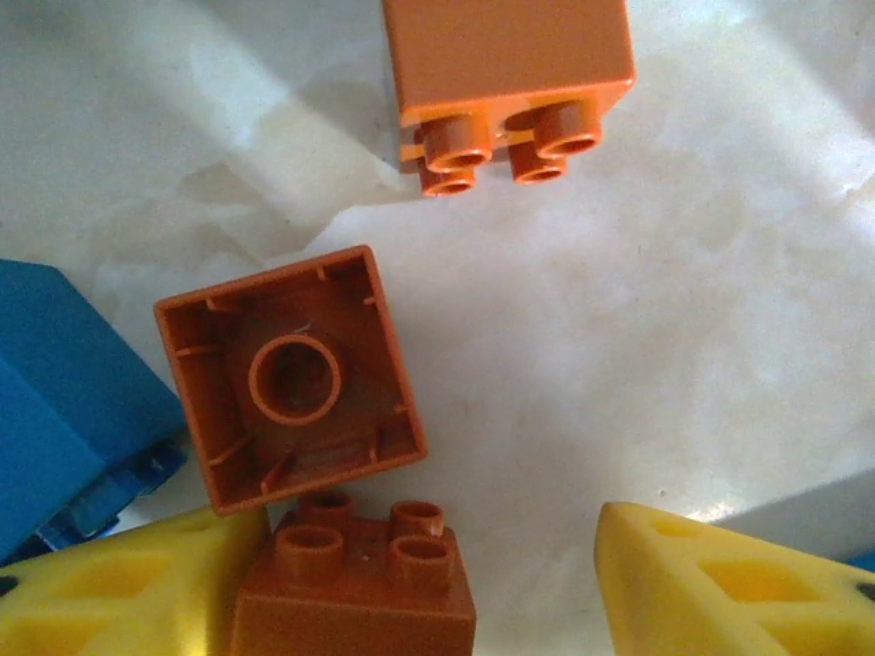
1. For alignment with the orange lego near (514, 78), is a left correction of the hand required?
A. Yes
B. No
B
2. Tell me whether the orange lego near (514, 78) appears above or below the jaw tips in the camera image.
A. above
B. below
A
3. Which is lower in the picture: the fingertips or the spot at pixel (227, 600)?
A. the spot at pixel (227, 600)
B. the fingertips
A
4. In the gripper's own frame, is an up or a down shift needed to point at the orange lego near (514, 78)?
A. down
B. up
B
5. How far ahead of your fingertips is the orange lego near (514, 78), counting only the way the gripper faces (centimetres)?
0.7 cm
